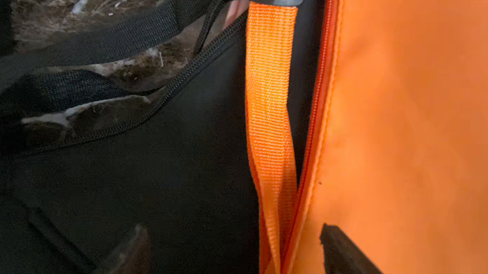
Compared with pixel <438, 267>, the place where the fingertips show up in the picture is higher.
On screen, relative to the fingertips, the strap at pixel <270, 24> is higher.
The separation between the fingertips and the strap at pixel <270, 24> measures 100 millimeters.
